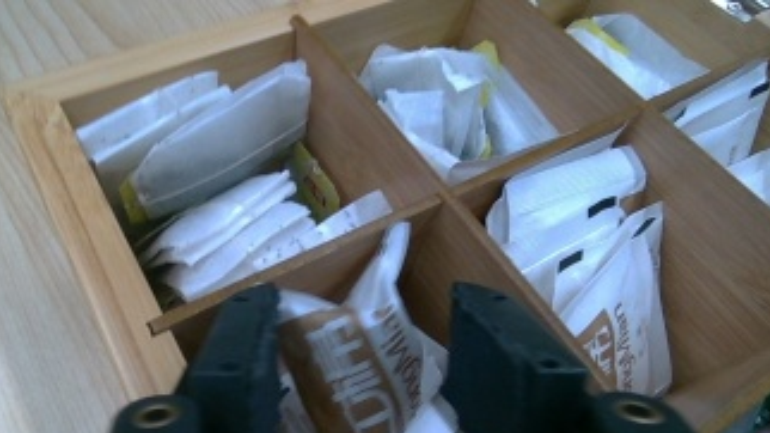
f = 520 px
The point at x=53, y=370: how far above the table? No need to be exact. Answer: Its height is 0.00 metres.
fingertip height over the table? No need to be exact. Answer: I'd estimate 0.07 metres.
